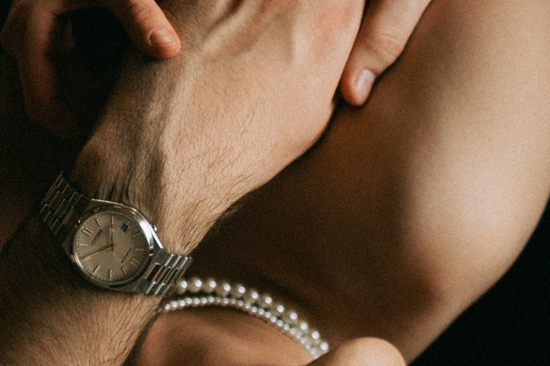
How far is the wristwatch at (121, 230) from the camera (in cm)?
101.0
